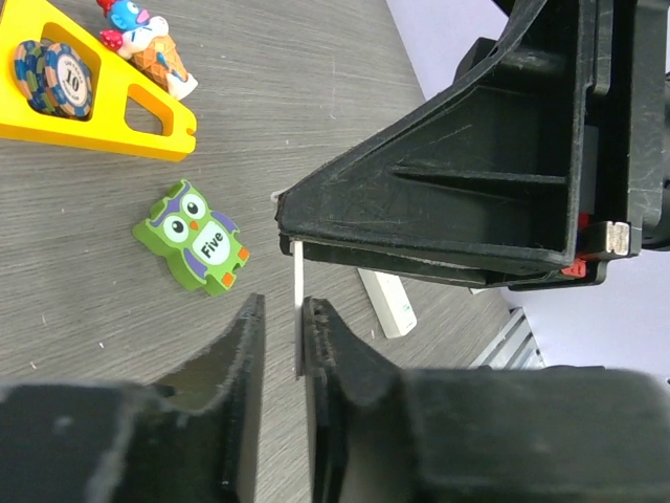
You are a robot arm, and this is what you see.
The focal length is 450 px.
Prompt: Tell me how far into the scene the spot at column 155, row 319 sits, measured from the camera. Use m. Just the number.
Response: 0.265

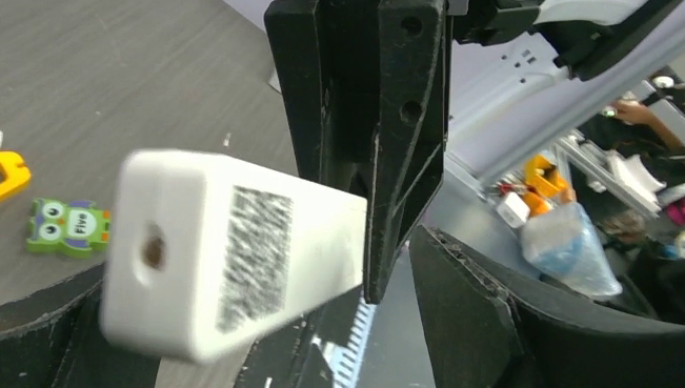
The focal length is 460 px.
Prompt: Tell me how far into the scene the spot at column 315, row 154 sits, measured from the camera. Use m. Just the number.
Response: 0.194

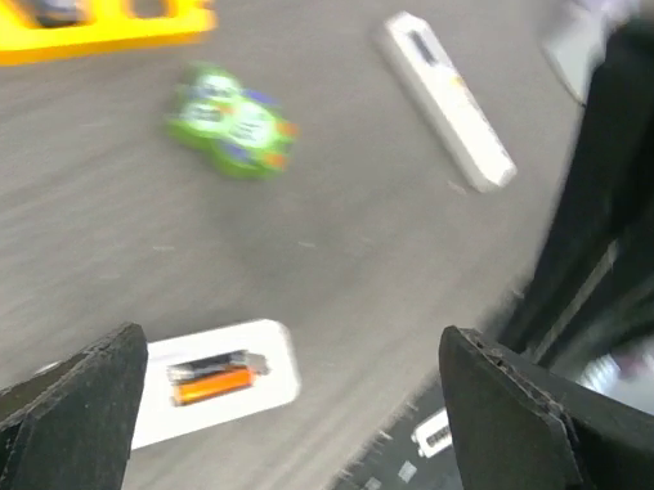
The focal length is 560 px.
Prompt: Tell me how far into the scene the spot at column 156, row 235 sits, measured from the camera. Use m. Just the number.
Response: 0.312

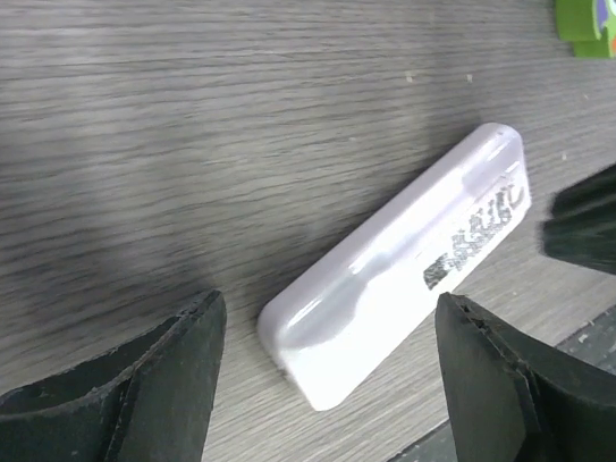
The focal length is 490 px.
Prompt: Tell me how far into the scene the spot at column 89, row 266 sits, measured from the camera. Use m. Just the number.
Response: 0.131

